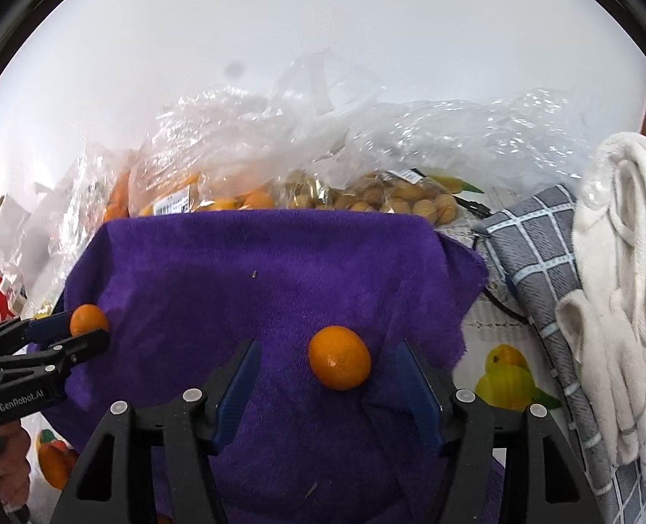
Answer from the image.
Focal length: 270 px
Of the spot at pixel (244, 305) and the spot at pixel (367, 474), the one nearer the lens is the spot at pixel (367, 474).
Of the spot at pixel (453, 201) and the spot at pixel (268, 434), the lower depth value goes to the spot at pixel (268, 434).
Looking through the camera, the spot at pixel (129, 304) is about 187 mm away.
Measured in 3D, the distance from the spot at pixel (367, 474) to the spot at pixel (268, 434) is 58 mm.
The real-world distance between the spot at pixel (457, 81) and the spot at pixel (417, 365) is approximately 270 mm.
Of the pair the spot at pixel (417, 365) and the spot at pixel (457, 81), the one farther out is the spot at pixel (457, 81).
